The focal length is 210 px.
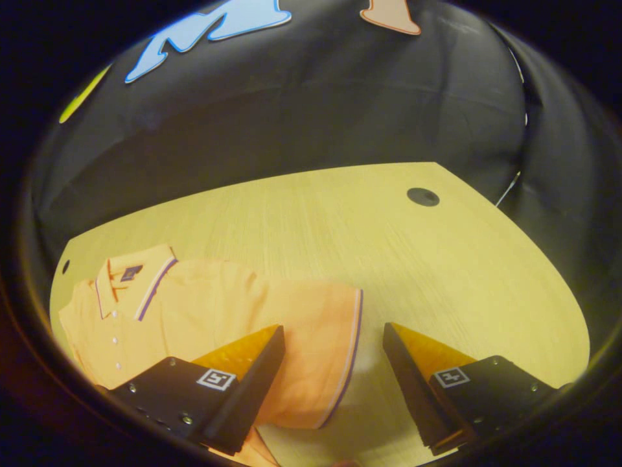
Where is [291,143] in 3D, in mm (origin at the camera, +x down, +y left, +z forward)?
(-184, 39, 344)

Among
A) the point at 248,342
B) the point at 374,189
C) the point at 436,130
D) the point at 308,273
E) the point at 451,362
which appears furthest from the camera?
the point at 436,130

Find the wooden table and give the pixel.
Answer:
(436, 259)

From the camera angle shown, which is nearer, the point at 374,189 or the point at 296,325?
the point at 296,325

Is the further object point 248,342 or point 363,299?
point 363,299

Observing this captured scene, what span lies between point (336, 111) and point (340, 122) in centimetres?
2.6

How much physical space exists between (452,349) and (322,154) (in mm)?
386

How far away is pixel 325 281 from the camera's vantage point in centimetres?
18.3

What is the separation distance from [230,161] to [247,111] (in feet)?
0.360

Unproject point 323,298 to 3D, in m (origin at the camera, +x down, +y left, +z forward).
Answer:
(0.063, -0.010, 0.170)

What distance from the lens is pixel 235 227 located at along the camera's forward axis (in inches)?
10.05

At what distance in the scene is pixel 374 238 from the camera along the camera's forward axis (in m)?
0.221

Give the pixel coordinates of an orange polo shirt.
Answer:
[203,311]

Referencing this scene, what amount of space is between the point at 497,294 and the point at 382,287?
13.2 centimetres

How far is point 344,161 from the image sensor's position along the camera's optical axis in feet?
1.272

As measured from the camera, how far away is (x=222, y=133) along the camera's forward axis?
0.987ft

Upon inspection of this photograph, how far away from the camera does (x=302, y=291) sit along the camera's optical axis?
177mm

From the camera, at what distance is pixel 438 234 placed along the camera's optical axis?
0.216 meters

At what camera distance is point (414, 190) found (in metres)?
0.296
